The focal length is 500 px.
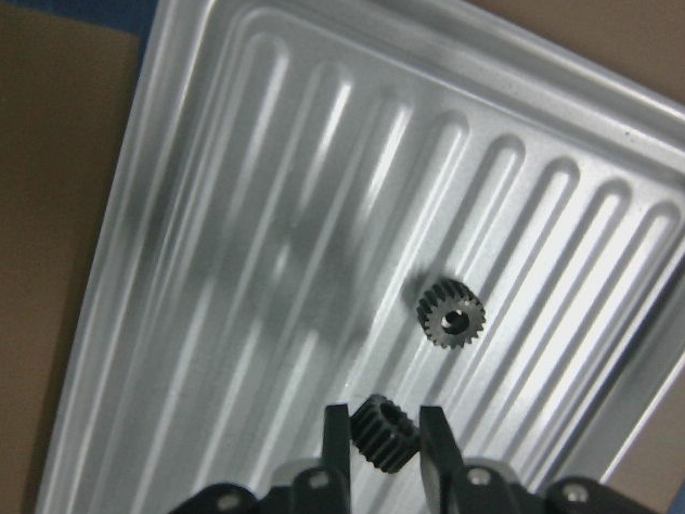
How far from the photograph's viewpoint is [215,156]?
159 mm

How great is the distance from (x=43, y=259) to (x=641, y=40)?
20.5cm

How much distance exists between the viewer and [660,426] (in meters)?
0.198

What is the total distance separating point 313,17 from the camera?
0.485 feet

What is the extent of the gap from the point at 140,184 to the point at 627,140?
156 millimetres

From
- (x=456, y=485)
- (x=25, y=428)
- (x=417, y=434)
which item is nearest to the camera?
(x=456, y=485)

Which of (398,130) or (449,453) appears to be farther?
(398,130)

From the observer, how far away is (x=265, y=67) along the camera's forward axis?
15.2cm

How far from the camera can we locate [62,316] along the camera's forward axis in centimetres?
17.7

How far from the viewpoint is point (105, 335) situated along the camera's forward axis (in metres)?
0.175

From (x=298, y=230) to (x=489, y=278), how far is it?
68mm

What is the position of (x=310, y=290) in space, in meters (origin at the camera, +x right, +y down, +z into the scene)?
(-0.011, 0.011, 0.175)

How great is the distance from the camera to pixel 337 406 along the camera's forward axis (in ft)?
0.481

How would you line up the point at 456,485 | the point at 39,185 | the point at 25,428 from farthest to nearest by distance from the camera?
the point at 25,428
the point at 39,185
the point at 456,485

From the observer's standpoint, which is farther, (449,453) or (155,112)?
(155,112)

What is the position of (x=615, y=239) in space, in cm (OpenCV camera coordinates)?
(9.4, -0.6, 17.3)

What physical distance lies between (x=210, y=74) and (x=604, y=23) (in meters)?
0.120

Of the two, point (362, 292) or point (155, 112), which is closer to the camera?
point (155, 112)

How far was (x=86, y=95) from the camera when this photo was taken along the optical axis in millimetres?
154

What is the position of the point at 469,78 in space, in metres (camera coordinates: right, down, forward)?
(0.039, -0.055, 0.155)

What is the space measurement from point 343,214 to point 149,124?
0.065 metres

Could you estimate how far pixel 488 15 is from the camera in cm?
14.6

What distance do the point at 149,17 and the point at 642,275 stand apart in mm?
183
